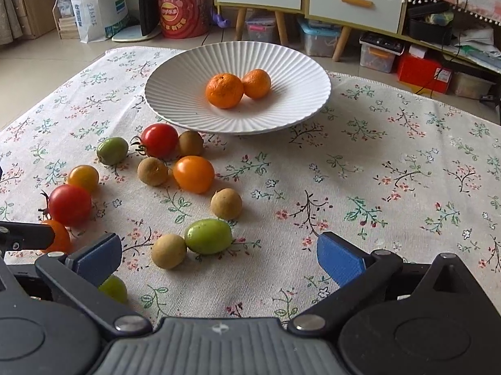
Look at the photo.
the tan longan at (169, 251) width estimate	26 millimeters
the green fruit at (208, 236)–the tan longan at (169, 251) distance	30 millimeters
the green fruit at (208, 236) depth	212 millimeters
